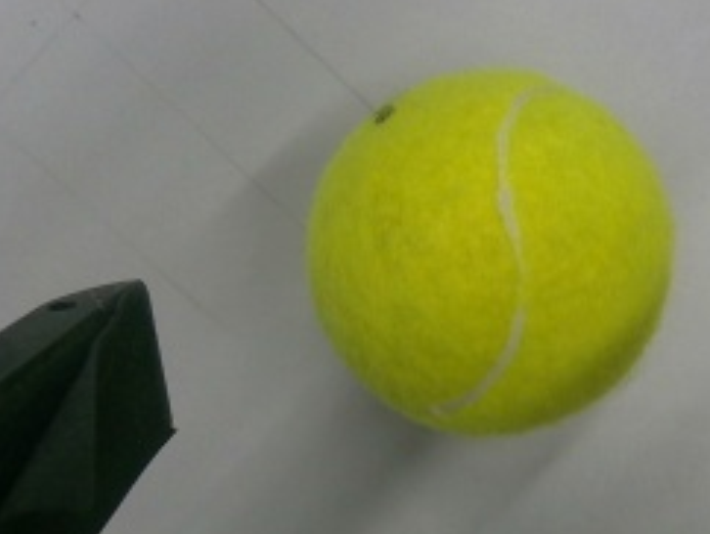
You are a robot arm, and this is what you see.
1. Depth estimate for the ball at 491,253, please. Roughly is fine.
9 cm.
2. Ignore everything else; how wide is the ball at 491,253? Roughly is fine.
6 cm.
